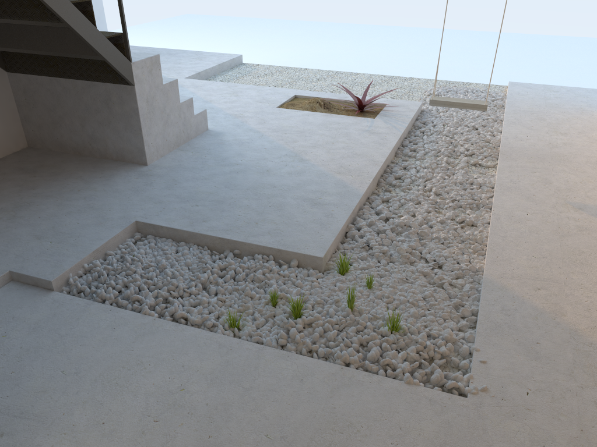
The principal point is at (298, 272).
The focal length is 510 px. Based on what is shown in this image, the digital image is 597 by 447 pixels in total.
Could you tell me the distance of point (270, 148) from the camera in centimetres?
419

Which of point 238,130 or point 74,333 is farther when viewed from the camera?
point 238,130

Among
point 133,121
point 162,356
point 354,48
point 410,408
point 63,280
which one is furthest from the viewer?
point 354,48

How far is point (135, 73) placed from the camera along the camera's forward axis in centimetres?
353

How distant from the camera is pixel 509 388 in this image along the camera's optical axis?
2.06 meters

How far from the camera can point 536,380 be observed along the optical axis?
210 cm

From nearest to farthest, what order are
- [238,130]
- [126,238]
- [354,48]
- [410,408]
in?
[410,408], [126,238], [238,130], [354,48]

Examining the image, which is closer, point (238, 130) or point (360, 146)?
point (360, 146)

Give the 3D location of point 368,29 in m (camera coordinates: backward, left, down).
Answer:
(-14.63, -2.00, -6.89)

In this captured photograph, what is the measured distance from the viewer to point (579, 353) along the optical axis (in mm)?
2238

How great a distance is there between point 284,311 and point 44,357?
1080 mm

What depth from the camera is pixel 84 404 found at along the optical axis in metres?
1.97

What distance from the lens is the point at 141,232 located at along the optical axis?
124 inches

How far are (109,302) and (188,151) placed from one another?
76.3 inches

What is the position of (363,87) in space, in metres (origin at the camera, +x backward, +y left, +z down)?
(-6.41, -0.81, -2.31)

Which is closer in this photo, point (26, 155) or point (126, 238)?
point (126, 238)

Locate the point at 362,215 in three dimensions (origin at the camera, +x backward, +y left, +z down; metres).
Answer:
(-3.39, -0.42, -0.37)

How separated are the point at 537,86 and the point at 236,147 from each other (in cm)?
419

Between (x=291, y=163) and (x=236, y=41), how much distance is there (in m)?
10.3

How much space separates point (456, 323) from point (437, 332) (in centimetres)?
17

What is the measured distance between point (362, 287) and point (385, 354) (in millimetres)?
523

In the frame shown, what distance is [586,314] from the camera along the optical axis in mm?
2472

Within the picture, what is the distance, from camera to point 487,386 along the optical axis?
2.07 meters
